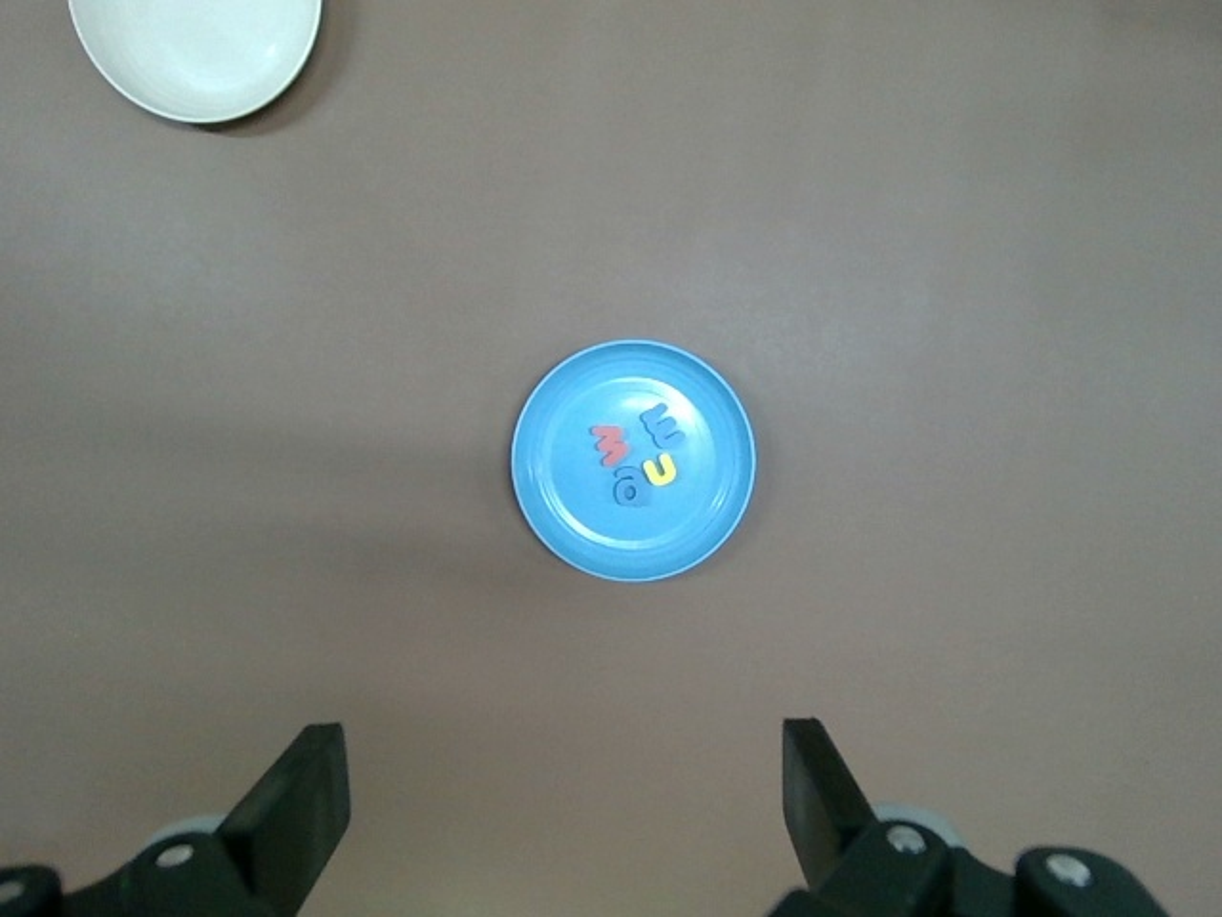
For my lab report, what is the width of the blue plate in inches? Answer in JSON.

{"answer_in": 7.8}

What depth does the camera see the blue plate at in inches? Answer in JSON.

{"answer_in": 24.2}

